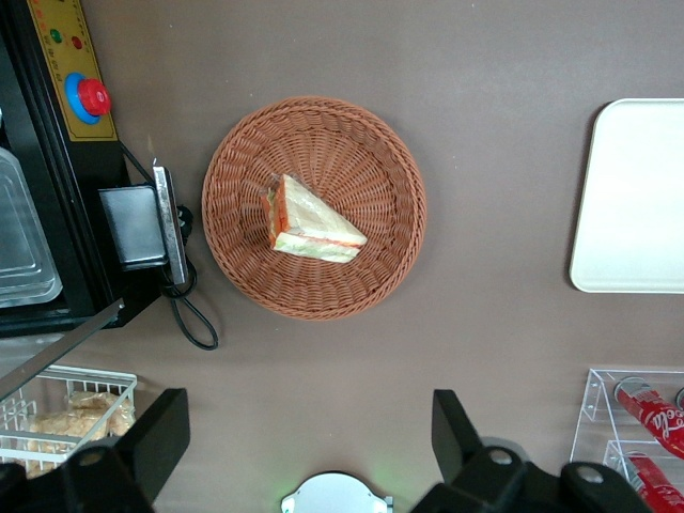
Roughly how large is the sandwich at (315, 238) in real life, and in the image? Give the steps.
Physical size: about 13.7 cm
Edges: (265, 198), (345, 262)
Apparent size = sqrt((345 - 265)^2 + (262 - 198)^2) = 102 px
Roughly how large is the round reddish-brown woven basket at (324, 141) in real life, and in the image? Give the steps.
Physical size: about 29.1 cm
Edges: (314, 97), (314, 319)
Apparent size = 319 - 97 = 222 px
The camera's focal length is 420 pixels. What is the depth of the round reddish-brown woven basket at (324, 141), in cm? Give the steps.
Depth = focal length * physical size / apparent size = 420 * 29.1 / 222 = 55.1 cm
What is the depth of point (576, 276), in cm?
59.9
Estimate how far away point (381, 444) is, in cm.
71.1
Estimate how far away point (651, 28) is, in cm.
50.8
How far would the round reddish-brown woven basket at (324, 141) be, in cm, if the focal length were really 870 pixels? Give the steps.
Depth = focal length * physical size / apparent size = 870 * 29.1 / 222 = 114.0 cm
